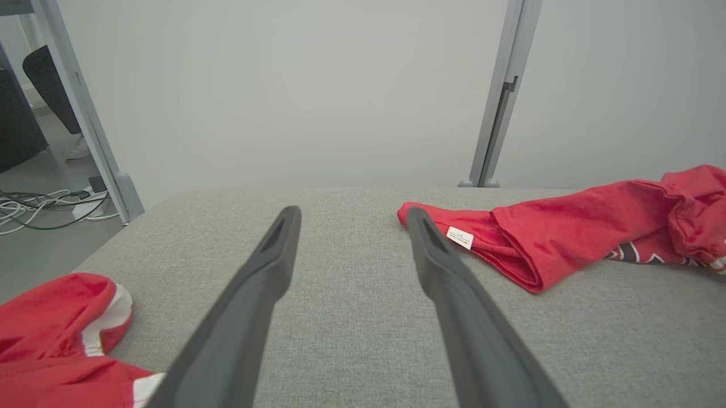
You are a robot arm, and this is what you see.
10 centimeters: is the surface at 564,225 farther than that from the camera? Return a boolean.
=> True
From the camera, how far is the surface at 294,86?
=> Around 63.9 centimeters
Estimate the camera's range to the surface at 557,246.
=> Around 26.3 centimeters
Depth estimate for the surface at 628,27, please.
=> Around 54.7 centimeters
What depth does the camera see the surface at 273,14 at?
=> Around 56.7 centimeters
Roughly how far is the surface at 273,14 from the surface at 516,119 in the actual scene?
=> Around 59.3 centimeters
How much distance separates the camera from the surface at 579,122?
=> Around 65.2 centimeters
how far away is the surface at 564,225 from the surface at 628,27
=> Around 59.1 centimeters
